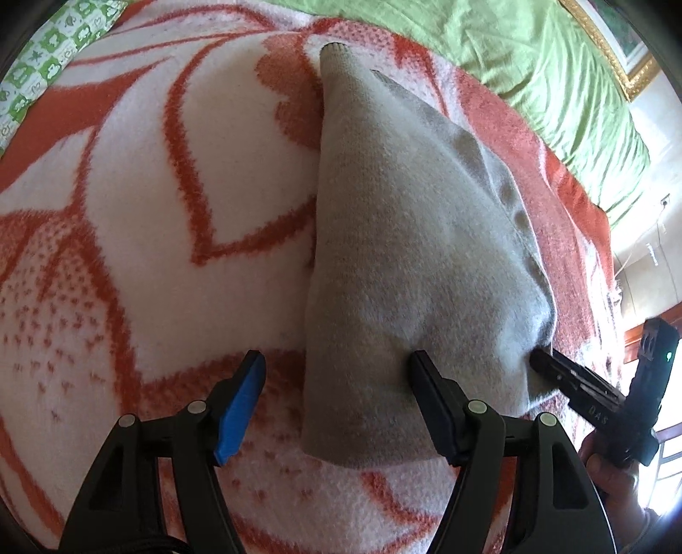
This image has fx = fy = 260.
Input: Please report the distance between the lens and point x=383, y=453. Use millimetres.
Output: 103 millimetres.
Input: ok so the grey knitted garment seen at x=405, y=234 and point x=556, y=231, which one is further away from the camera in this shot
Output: Point x=556, y=231.
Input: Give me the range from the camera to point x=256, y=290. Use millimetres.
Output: 152 millimetres.
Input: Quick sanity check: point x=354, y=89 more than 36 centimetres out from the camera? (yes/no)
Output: No.
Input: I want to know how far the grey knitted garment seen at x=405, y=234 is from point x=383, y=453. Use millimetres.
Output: 107 millimetres.
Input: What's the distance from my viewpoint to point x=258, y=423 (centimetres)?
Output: 12.6 centimetres.
